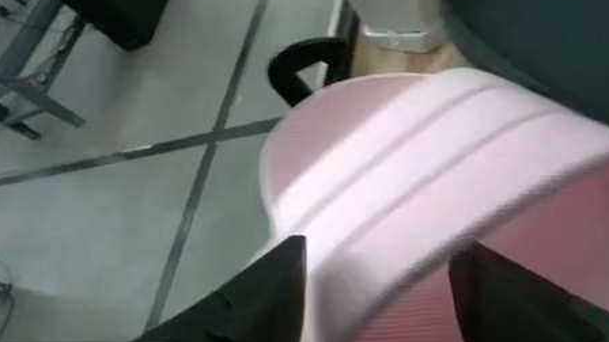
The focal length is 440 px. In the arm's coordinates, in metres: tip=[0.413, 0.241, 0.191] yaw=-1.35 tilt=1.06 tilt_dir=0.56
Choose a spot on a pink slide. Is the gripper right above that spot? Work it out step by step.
Pink slide: at (420, 164)
Going straight down, the gripper lands at: (387, 259)
Offset right in the image ≈ 0.013 m
Offset up in the image ≈ 0.024 m
Image right, in the arm's axes = (cos(yaw), sin(yaw)) = (cos(-1.35), sin(-1.35)) = (0.219, -0.976)
Image up, in the arm's axes = (-sin(yaw), cos(yaw)) = (0.976, 0.219)
Move = offset right × image right + offset up × image up = 0.013 × (0.219, -0.976) + 0.024 × (0.976, 0.219) = (0.026, -0.007) m
New position = tip + move = (0.413, 0.241) + (0.026, -0.007) = (0.439, 0.234) m
Length of the move = √(0.026² + (-0.007)²) = 0.027 m
Lined up (within 0.02 m)? 0.027 ≥ 0.02, so no
